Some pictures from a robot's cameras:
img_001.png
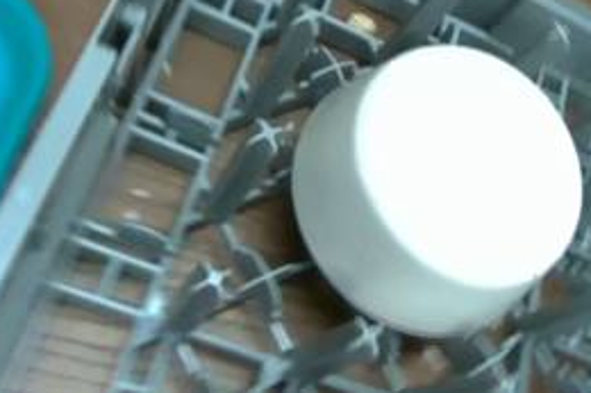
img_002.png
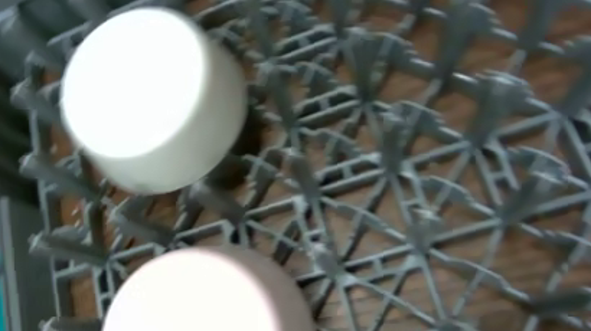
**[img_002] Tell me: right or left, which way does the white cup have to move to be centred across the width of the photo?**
right

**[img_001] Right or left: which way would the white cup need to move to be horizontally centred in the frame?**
left

